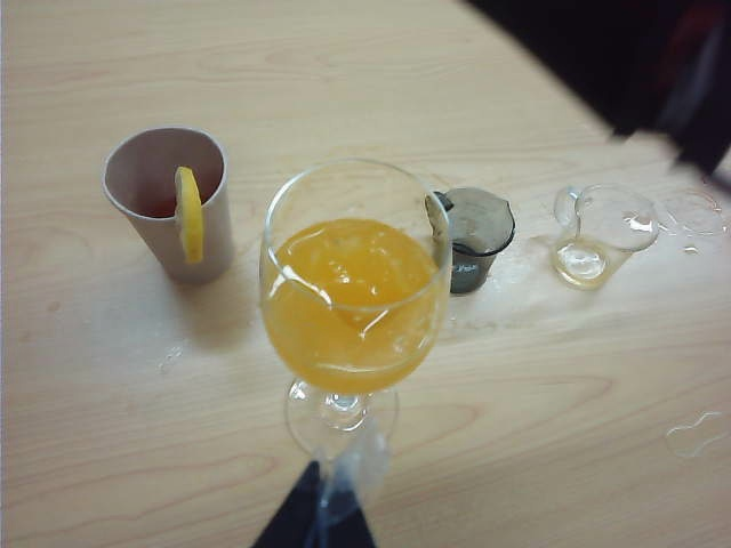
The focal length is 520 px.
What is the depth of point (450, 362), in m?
0.37
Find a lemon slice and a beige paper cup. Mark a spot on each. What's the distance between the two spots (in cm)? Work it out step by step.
Lemon slice: at (189, 210), depth ≈ 27.1 cm
Beige paper cup: at (138, 182), depth ≈ 34.6 cm
Offset in the image plane ≈ 6.6 cm
Depth offset = 34.6 - 27.1 = 7.5 cm
Total distance = sqrt(offset in the image plane^2 + depth offset^2) = sqrt(6.6^2 + 7.5^2) = 10.0 cm
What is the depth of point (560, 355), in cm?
37.6
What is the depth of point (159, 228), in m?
0.31
